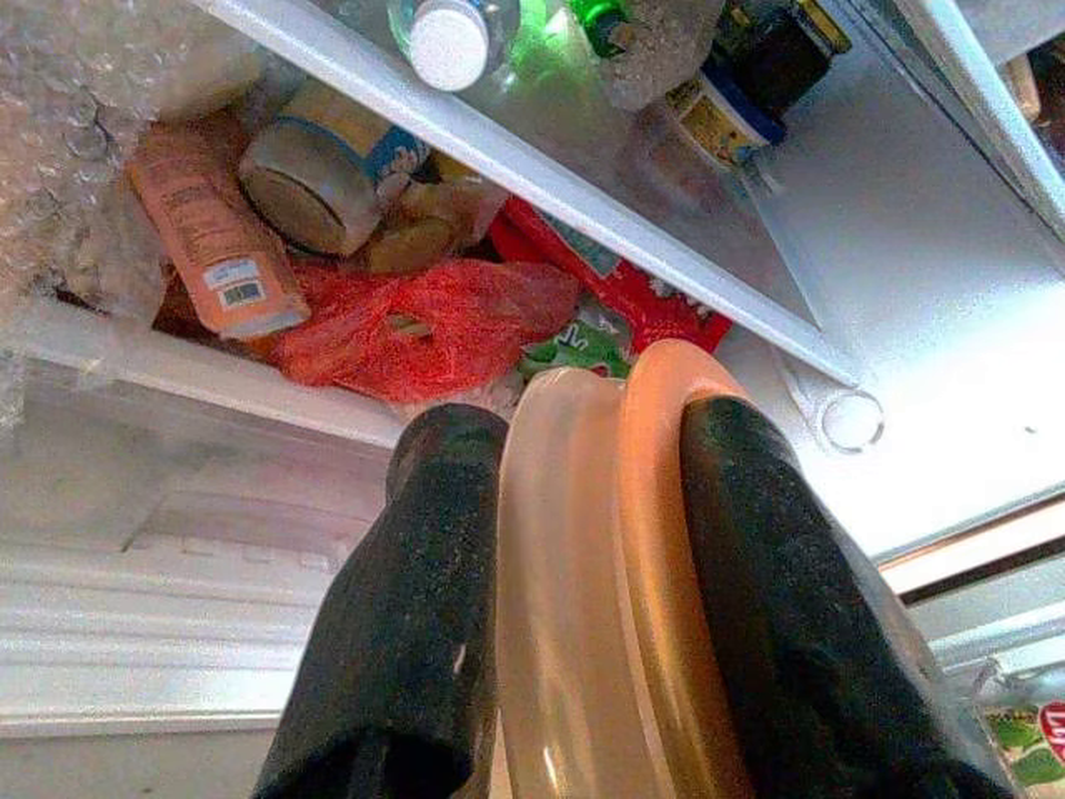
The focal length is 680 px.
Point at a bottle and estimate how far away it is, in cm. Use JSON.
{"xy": [453, 40], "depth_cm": 24.5}
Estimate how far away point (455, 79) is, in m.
0.25
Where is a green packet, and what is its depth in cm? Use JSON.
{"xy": [583, 345], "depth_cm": 46.4}
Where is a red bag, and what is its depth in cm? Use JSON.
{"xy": [435, 333], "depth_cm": 41.8}
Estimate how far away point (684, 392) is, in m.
0.10
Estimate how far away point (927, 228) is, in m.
0.48
